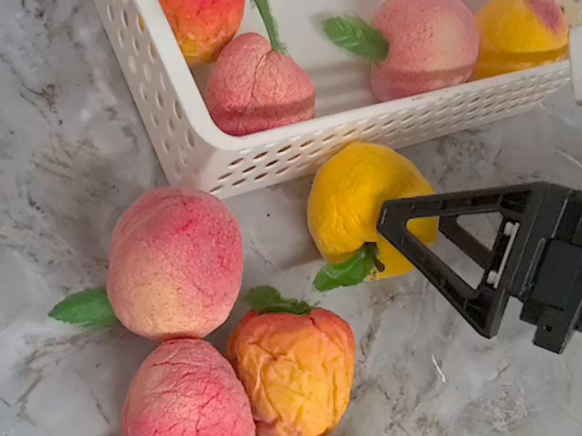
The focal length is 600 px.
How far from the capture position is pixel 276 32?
1.231 feet

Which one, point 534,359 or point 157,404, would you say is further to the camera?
point 534,359

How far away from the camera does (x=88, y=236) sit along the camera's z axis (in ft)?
1.019

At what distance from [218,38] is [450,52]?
0.142 m

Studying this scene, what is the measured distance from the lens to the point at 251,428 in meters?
0.256

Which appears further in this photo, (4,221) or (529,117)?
(529,117)

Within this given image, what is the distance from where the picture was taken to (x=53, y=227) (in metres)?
0.304

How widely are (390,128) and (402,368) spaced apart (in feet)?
0.438

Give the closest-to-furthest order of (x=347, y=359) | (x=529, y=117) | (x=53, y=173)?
(x=347, y=359) < (x=53, y=173) < (x=529, y=117)

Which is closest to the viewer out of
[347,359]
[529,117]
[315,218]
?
[347,359]

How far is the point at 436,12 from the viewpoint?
38.7 centimetres

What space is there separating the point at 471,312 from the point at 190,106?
0.152 m

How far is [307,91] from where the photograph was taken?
1.104ft

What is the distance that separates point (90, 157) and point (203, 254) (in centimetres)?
10.5

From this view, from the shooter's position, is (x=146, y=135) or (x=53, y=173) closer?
(x=53, y=173)

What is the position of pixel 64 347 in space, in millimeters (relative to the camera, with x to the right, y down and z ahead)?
(-110, 60, 283)

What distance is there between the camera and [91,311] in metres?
0.292

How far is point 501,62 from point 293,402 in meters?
0.280

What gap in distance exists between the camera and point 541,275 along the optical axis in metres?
0.266

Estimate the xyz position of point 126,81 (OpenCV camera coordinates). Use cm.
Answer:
(-9.3, -6.9, 35.2)

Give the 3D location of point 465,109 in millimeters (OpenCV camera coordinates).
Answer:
(107, -59, 393)

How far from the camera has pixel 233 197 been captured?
35.7 centimetres

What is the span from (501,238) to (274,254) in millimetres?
132
